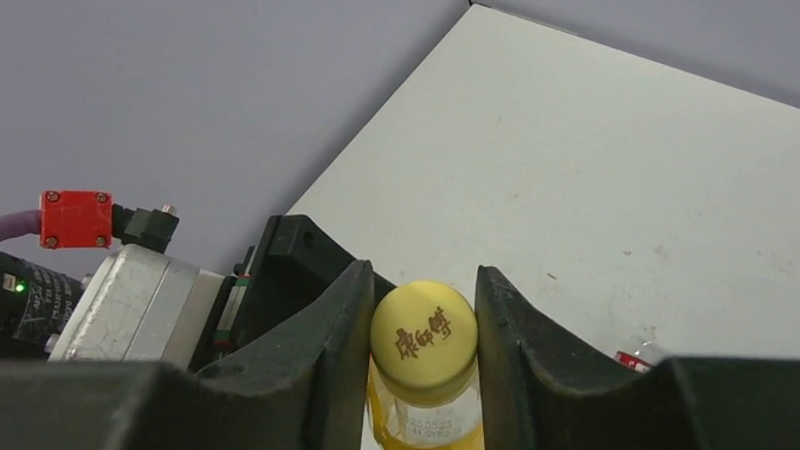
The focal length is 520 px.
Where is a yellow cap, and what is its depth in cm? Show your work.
Pixel: (421, 320)
Edges: (424, 281), (424, 405)
Size in pixels = 405 − 281 = 124 px
Real size ≈ 3.1 cm
Distance from the camera = focal length × real size ÷ size in pixels = 520 × 3.1 ÷ 124 = 13.0 cm
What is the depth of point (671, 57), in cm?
71.8
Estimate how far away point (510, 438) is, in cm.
8.3
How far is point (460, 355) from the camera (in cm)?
12.4
